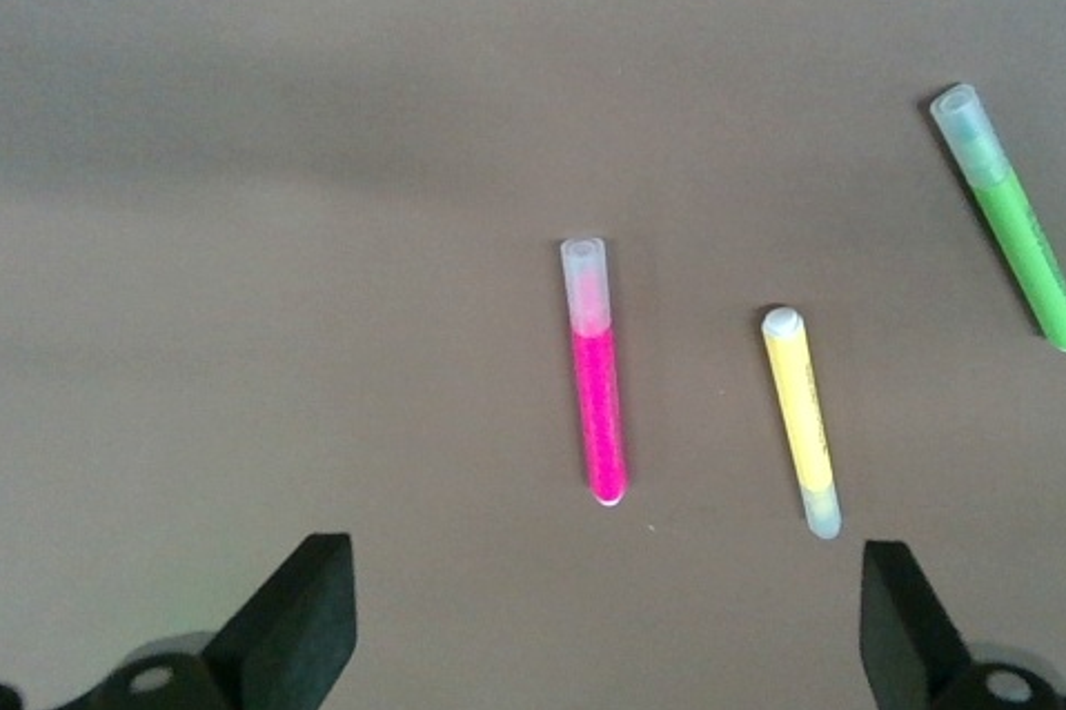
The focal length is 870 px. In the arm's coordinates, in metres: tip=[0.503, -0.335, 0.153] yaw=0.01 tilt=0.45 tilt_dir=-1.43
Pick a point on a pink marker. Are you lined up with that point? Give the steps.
Pink marker: at (581, 254)
Spot straight below the gripper: (598, 206)
Offset right in the picture ≈ -0.007 m
Offset up in the picture ≈ -0.016 m
Picture right, in the arm's axes = (cos(yaw), sin(yaw)) = (cos(0.01), sin(0.01)) = (1.000, 0.010)
Picture up, in the arm's axes = (-sin(yaw), cos(yaw)) = (-0.010, 1.000)
Move = offset right × picture right + offset up × picture up = -0.007 × (1.000, 0.010) + (-0.016) × (-0.010, 1.000) = (-0.007, -0.016) m
Goal = tip + move = (0.503, -0.335) + (-0.007, -0.016) = (0.496, -0.351) m
Distance to move = √((-0.007)² + (-0.016)²) = 0.017 m
Lined up (within 0.02 m)? 0.017 < 0.02, so yes
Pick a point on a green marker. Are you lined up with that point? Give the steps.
Green marker: at (958, 112)
Spot straight below the gripper: (598, 206)
Offset right in the picture ≈ 0.121 m
Offset up in the picture ≈ 0.034 m
Picture right, in the arm's axes = (cos(yaw), sin(yaw)) = (cos(0.01), sin(0.01)) = (1.000, 0.010)
Picture up, in the arm's axes = (-sin(yaw), cos(yaw)) = (-0.010, 1.000)
Move = offset right × picture right + offset up × picture up = 0.121 × (1.000, 0.010) + 0.034 × (-0.010, 1.000) = (0.121, 0.035) m
Goal = tip + move = (0.503, -0.335) + (0.121, 0.035) = (0.624, -0.300) m
Distance to move = √(0.121² + 0.035²) = 0.126 m
Lined up (within 0.02 m)? 0.126 ≥ 0.02, so no
